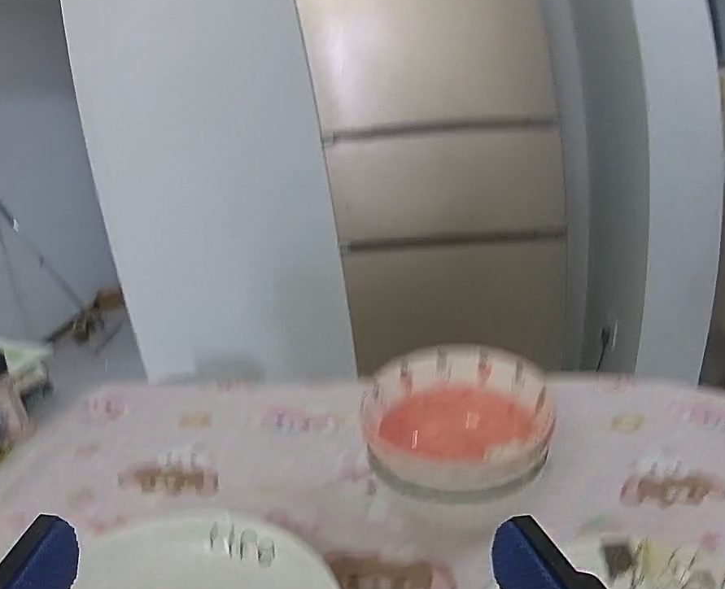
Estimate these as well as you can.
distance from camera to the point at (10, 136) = 95.8 inches
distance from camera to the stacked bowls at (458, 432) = 13.6 inches
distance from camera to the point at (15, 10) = 91.8 inches
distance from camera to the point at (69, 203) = 115.8 inches
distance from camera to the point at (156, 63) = 57.9 inches
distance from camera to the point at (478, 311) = 44.9 inches
